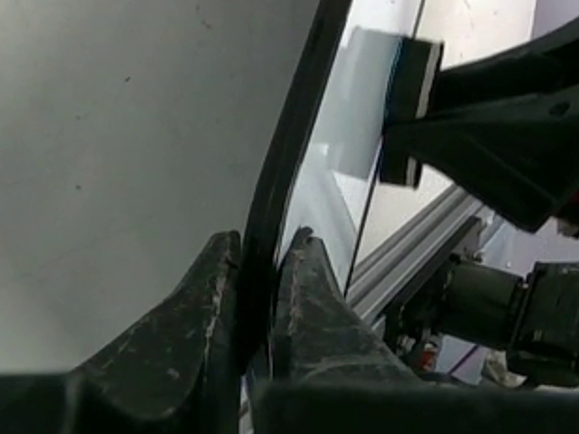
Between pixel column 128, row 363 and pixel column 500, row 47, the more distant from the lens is pixel column 500, row 47.
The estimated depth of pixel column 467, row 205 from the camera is 631mm.
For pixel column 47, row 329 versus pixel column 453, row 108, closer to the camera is pixel column 47, row 329.
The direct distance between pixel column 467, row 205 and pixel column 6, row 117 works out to 495mm.
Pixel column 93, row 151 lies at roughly 221mm from the camera.
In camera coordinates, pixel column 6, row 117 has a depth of 190mm.
